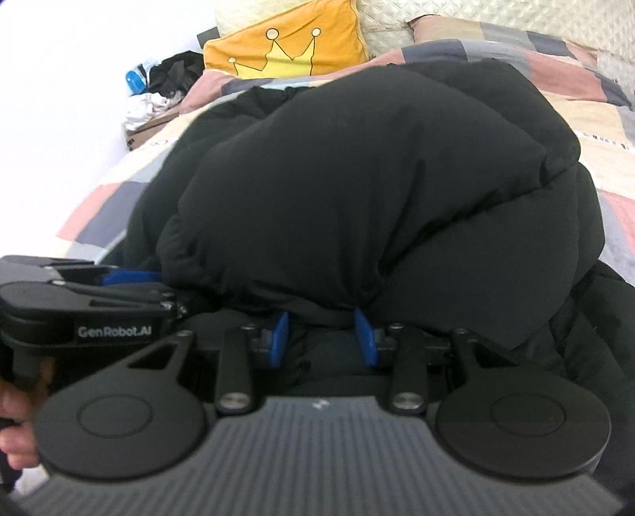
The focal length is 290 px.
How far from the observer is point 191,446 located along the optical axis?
0.040 meters

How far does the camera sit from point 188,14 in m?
0.943

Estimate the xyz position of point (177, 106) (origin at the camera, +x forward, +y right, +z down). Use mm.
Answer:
(1004, -589, -550)

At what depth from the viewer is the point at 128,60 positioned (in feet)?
3.083

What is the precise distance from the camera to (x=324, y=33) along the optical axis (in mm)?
749

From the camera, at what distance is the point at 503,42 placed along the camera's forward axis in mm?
576

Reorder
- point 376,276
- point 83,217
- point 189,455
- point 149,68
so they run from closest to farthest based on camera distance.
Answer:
point 189,455 < point 376,276 < point 83,217 < point 149,68

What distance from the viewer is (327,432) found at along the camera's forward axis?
0.048 metres

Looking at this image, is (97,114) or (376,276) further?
(97,114)

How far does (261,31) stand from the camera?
80.3 cm

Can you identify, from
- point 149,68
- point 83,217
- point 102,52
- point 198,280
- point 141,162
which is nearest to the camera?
point 198,280

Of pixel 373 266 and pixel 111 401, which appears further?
pixel 373 266

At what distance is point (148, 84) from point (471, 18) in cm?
131.6

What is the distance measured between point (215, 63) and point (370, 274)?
1088 mm

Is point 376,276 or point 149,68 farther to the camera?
point 149,68

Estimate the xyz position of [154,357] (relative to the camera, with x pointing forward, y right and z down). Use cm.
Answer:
(7.2, -5.0, 3.5)

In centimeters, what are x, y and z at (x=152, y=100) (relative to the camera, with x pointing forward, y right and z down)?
(94.9, -68.6, -57.0)

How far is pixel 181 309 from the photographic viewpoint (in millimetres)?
136

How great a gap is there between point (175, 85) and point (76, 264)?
113.8 centimetres

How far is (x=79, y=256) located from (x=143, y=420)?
50.3cm

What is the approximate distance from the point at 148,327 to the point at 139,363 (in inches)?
2.18

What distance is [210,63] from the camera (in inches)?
34.95

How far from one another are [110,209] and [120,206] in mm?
34
